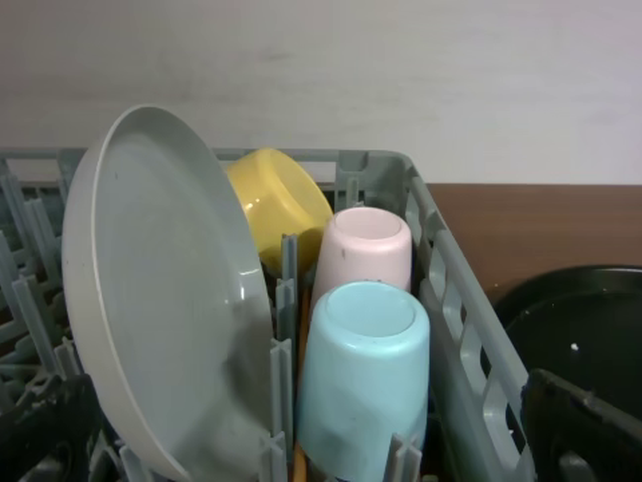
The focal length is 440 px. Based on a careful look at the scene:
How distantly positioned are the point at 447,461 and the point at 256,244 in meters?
0.193

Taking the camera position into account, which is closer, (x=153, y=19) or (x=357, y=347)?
(x=357, y=347)

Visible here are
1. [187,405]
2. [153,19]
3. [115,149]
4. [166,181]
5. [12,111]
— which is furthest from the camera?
[12,111]

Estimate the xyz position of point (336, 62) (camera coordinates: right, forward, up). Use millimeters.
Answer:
(19, 550, 226)

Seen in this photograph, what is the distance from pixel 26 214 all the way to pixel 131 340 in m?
0.333

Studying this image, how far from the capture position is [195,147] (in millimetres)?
253

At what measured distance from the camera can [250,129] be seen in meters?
0.589

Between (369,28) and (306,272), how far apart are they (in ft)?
1.135

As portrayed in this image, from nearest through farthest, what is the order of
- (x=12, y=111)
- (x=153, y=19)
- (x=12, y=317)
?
1. (x=12, y=317)
2. (x=153, y=19)
3. (x=12, y=111)

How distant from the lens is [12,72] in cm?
54.7

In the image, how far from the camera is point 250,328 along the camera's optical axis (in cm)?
29.8

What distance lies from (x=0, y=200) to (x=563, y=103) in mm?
689

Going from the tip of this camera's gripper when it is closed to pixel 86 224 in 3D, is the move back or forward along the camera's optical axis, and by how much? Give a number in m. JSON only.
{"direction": "forward", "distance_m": 0.040}

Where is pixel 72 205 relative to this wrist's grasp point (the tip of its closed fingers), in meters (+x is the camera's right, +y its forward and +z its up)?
(-0.079, 0.046, 0.046)

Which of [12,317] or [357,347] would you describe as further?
[12,317]

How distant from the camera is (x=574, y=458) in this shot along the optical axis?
8.0 cm

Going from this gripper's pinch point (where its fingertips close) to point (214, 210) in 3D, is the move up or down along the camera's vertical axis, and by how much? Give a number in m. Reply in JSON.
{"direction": "up", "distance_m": 0.053}

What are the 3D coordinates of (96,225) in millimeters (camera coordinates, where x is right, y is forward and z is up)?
(-72, 137, 5)

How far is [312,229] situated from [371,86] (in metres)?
0.306

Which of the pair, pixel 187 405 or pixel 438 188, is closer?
pixel 187 405

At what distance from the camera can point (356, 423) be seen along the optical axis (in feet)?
0.680

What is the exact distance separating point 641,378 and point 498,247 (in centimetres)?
19.4

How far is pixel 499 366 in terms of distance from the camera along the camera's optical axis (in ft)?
0.664

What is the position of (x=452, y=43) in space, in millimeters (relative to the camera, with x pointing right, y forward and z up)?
(164, 544, 247)

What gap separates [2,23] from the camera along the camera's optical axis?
52.0cm

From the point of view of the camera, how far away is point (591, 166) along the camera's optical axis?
2.070 ft

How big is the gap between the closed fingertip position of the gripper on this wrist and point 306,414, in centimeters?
14.5
